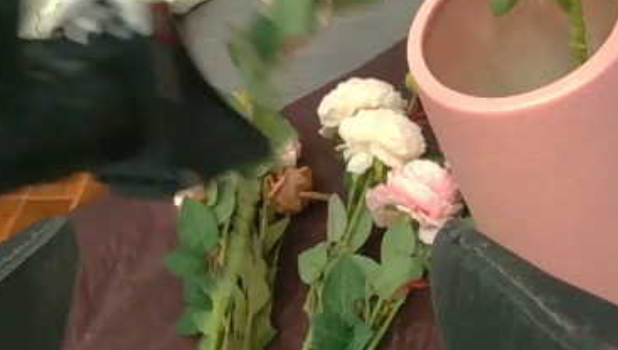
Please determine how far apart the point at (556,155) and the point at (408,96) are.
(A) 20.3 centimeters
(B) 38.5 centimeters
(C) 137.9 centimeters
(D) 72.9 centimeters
(B)
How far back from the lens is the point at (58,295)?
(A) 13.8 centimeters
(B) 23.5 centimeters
(A)
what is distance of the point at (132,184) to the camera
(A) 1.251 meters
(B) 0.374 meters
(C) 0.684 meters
(B)
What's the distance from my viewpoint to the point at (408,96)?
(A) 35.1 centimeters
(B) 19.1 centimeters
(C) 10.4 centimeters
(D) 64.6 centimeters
(D)
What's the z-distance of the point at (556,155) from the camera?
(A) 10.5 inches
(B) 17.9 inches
(A)
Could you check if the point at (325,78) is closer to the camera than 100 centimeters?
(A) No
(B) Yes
(B)
